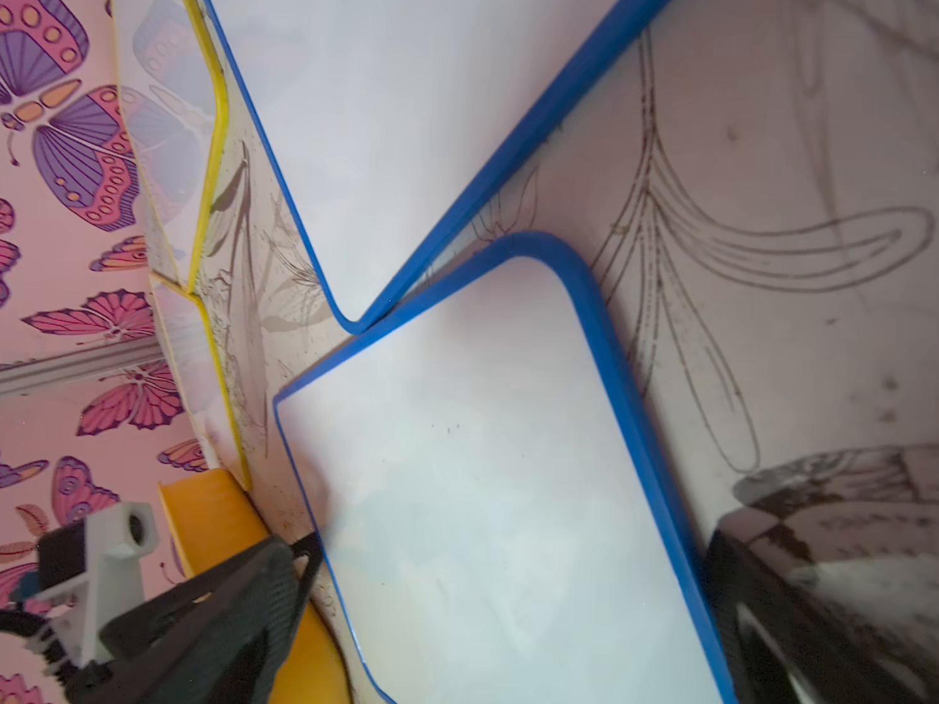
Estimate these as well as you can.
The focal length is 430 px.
**Question:** Which way should I jog the tool to line it up with the blue-framed whiteboard @ (411, 69), left or right?
**Answer:** left

**Question:** If the gripper moves 20 cm in the direction it points, is it still short of the blue-framed whiteboard @ (411, 69), or not? (Y/N)
**Answer:** N

**Question:** I'd like to know the vertical offset, gripper frame, from my fingers' line to the blue-framed whiteboard @ (411, 69). Report lengths in cm.
**Answer:** up by 9.5 cm

